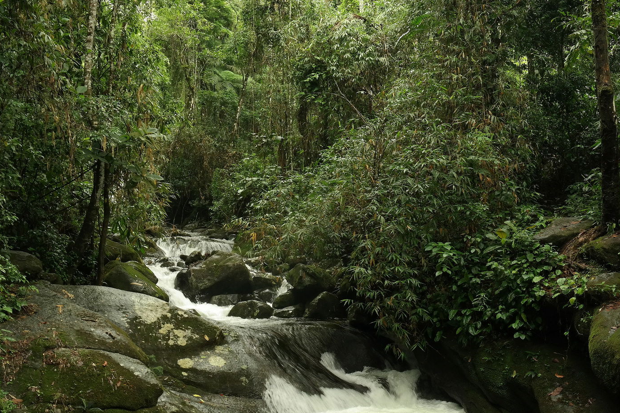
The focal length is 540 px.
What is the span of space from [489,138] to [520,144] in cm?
148

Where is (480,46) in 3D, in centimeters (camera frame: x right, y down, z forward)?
(358, -337, 1126)

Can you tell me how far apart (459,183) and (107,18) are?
7.39 m

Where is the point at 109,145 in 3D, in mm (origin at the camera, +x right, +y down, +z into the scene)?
(-3302, -1000, 9012)

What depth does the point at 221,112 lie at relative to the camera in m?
25.0

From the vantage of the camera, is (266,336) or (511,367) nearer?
(511,367)

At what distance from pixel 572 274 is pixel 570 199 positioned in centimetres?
360

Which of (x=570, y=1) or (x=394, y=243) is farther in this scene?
(x=570, y=1)

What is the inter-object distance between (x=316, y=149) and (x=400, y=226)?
359 inches

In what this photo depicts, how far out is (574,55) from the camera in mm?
10066

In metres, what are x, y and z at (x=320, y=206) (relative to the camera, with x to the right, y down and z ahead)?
(0.22, 0.00, 10.92)

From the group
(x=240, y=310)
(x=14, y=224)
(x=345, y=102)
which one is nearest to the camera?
(x=14, y=224)

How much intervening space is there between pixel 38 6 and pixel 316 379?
7359 mm

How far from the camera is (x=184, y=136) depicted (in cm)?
2326

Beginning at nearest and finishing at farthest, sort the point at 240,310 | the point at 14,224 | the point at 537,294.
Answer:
1. the point at 537,294
2. the point at 14,224
3. the point at 240,310

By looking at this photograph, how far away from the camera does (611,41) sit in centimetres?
1247

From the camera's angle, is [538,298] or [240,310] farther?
[240,310]

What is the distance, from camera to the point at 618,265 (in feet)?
25.1

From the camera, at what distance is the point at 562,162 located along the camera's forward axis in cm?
1273

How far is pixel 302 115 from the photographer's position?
59.0ft

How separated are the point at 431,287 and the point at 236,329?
377 centimetres

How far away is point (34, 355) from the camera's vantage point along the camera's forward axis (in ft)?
21.3

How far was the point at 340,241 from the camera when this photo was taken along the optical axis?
38.2ft
